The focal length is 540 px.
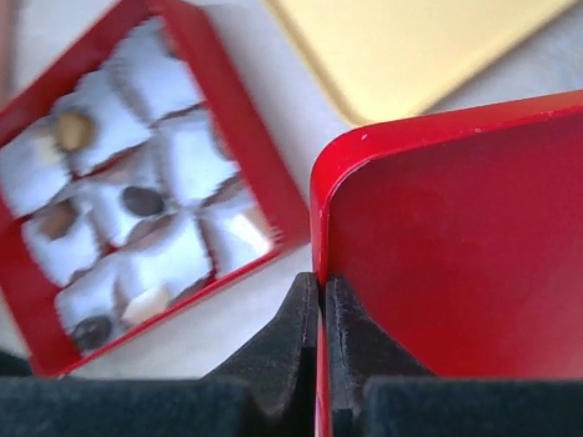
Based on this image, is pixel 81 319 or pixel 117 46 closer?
pixel 117 46

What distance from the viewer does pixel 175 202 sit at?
42.3cm

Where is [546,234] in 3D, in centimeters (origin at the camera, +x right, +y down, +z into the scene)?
(7.7, 0.5, 15.9)

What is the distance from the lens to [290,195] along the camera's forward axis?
0.373 metres

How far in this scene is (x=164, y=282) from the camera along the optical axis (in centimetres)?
44.5

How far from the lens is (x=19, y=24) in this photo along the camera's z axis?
0.485 m

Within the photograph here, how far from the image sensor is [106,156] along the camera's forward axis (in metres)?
0.445

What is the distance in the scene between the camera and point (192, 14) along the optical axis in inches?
15.15

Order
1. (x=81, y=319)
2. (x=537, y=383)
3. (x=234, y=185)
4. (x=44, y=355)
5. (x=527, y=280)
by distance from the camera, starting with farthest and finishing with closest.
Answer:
1. (x=81, y=319)
2. (x=44, y=355)
3. (x=234, y=185)
4. (x=527, y=280)
5. (x=537, y=383)

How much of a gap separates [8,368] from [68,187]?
210 millimetres

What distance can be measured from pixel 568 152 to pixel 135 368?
42.6cm

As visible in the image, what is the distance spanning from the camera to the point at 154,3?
347 mm

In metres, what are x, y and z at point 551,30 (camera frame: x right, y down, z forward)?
(0.153, -0.111, 0.310)

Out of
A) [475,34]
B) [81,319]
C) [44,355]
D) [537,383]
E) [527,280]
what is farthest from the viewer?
[81,319]

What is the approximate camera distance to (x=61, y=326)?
473 millimetres

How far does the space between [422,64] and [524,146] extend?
0.225 m

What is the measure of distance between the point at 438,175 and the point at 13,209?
0.452 metres

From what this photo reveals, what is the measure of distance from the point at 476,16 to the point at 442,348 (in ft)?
0.754

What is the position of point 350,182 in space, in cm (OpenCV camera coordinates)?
(1.4, -0.8, 12.6)

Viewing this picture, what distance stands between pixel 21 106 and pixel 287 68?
0.210 meters

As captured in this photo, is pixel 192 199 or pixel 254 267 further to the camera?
pixel 192 199

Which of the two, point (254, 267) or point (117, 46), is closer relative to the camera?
point (254, 267)

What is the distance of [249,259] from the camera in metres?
0.405
